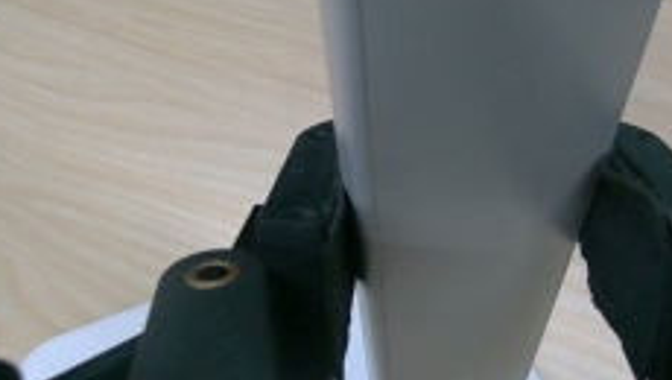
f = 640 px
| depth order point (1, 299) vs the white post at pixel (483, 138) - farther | point (1, 299) |
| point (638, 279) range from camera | 8 centimetres |
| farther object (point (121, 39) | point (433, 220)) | point (121, 39) |
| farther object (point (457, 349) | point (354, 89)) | point (457, 349) |
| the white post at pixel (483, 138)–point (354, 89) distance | 2 centimetres |
